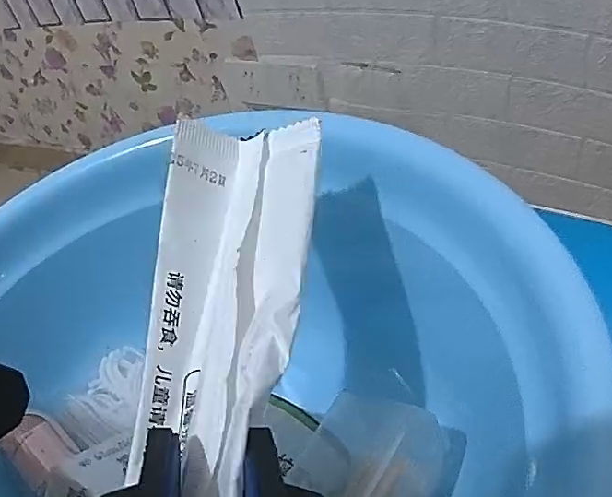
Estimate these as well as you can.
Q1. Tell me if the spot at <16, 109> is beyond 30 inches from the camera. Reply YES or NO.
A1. YES

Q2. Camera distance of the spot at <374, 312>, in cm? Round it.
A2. 21 centimetres

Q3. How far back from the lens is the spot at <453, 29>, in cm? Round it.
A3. 67 centimetres

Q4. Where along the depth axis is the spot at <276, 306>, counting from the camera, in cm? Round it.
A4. 14 centimetres

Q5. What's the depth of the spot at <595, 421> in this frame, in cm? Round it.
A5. 11 centimetres

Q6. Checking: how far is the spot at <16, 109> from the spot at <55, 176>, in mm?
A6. 1355 millimetres

